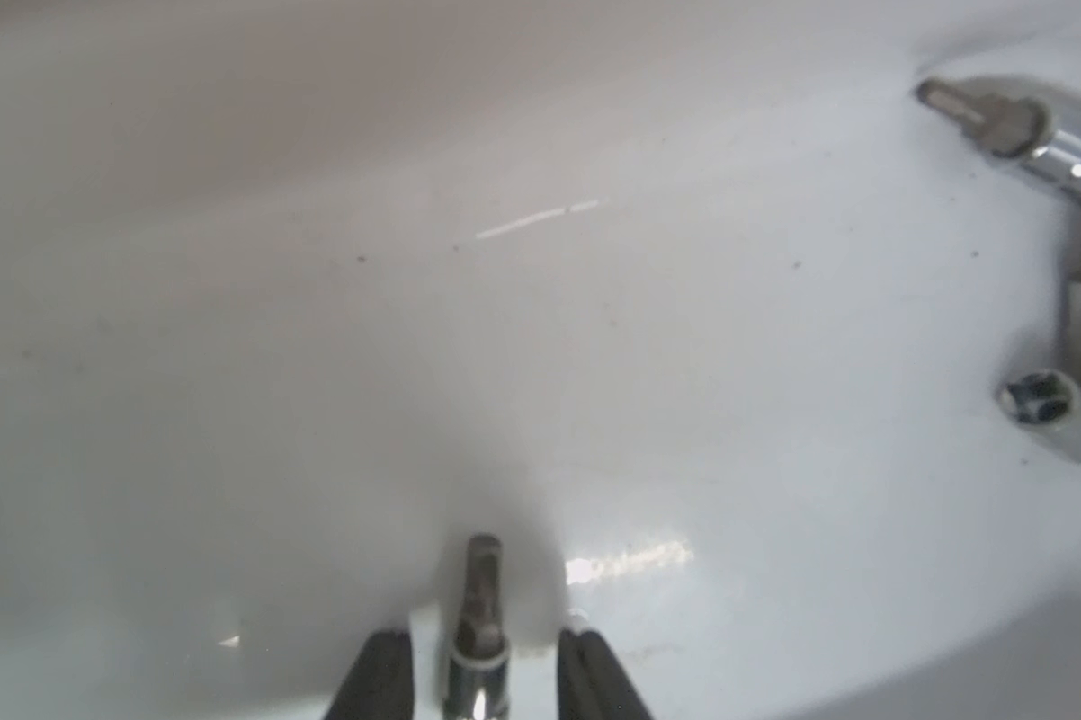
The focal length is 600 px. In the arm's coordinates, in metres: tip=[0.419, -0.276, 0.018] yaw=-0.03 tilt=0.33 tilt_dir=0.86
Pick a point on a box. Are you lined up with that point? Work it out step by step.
Box: pixel (142, 293)
Going straight down, the gripper lands at: (461, 636)
Error right in the image: about -0.040 m
Error up in the image: about 0.055 m
Image right, in the arm's axes = (cos(yaw), sin(yaw)) = (cos(-0.03), sin(-0.03)) = (1.000, -0.030)
Image up, in the arm's axes = (-sin(yaw), cos(yaw)) = (0.030, 1.000)
Move = error right * image right + error up * image up = -0.040 * (1.000, -0.030) + 0.055 * (0.030, 1.000) = (-0.038, 0.056) m
Goal = tip + move = (0.419, -0.276) + (-0.038, 0.056) = (0.381, -0.220) m
Distance to move = sqrt((-0.038)^2 + 0.056^2) = 0.068 m
Lined up (within 0.02 m)? 0.068 >= 0.02, so no
